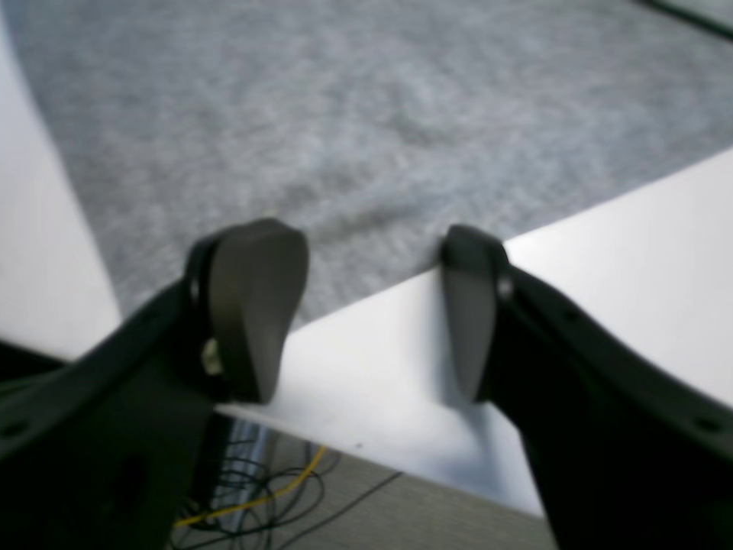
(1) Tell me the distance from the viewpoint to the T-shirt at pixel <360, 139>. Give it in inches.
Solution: The camera is 5.4 in from the T-shirt at pixel <360, 139>.
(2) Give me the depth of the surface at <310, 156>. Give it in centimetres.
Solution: Roughly 13.8 cm from the viewpoint.
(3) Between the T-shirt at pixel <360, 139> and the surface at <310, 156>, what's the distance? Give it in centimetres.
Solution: ~1.8 cm
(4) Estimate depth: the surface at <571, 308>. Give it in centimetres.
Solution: Somewhere near 7.7 cm.
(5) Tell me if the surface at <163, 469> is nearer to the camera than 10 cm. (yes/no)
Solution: yes
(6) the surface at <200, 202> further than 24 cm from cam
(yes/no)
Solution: no
